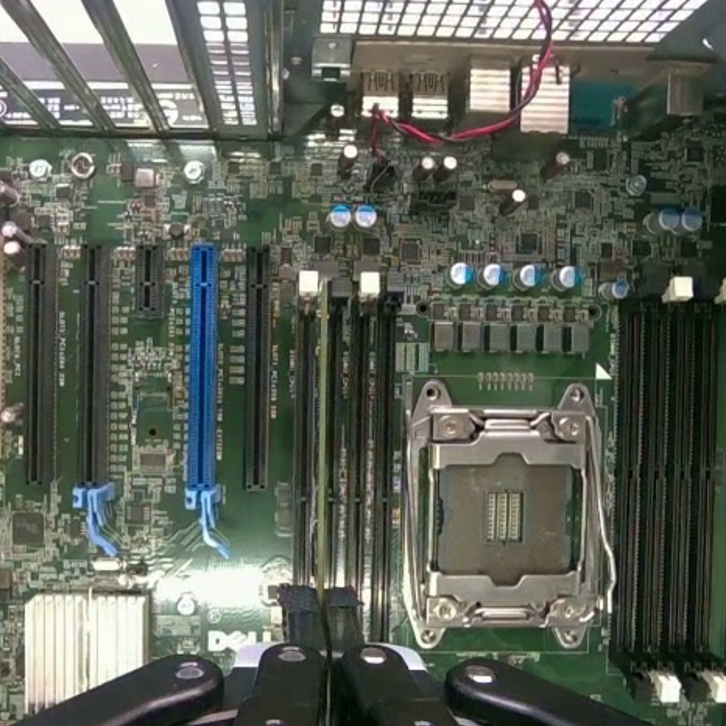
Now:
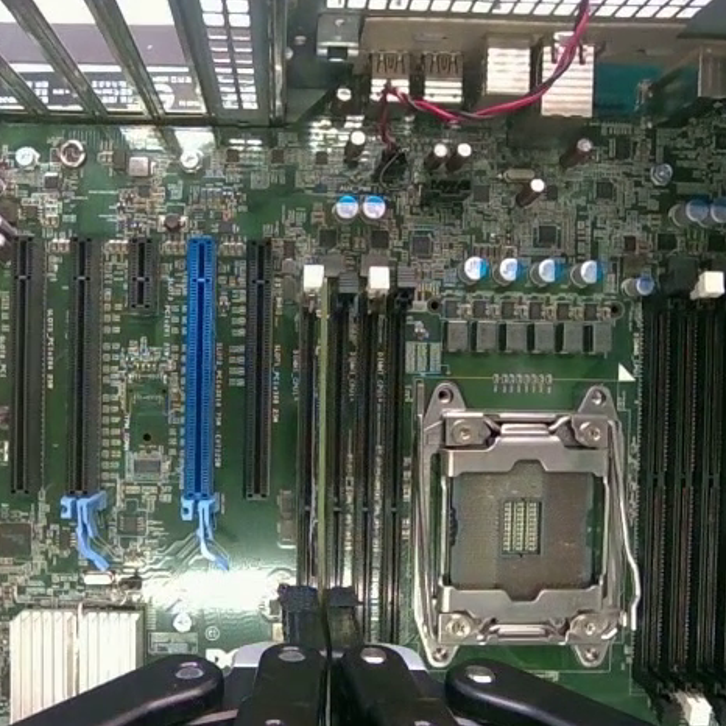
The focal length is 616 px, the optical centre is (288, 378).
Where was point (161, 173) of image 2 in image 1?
[166, 184]
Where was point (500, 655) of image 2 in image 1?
[485, 637]
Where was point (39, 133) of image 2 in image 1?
[51, 146]
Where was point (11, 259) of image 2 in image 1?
[25, 265]
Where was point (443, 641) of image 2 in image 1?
[431, 623]
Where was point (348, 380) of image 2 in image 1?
[341, 379]
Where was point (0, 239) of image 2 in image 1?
[15, 246]
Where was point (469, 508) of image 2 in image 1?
[455, 499]
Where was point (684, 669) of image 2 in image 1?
[657, 649]
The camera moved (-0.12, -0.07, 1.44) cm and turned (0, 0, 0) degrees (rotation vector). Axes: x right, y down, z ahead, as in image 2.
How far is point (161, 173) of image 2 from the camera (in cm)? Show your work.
Match in image 1: (166, 184)
Lens distortion: small
Without the rotation = (166, 184) rotated by (0, 0, 0) degrees = (166, 184)
Disparity in y = 184 - 173 = 11 px
Pixels from centre = 184 - 378 = -194 px
Depth = (focal length · move down - pixels from centre · move ahead) / disparity = (616 · (-0.07) - (-194) · 1.44) / 11 = (-43.12 - (-279.36)) / 11 = 236.24 / 11 = 21.5 cm
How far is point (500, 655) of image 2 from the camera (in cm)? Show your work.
Match in image 1: (485, 637)
Lens distortion: small
Without the rotation = (485, 637) rotated by (0, 0, 0) degrees = (485, 637)
Disparity in y = 637 - 655 = -18 px
Pixels from centre = 637 - 378 = 259 px
Depth = (focal length · move down - pixels from centre · move ahead) / disparity = (616 · (-0.07) - 259 · 1.44) / (-18) = (-43.12 - 372.96) / (-18) = -416.08 / (-18) = 23.1 cm
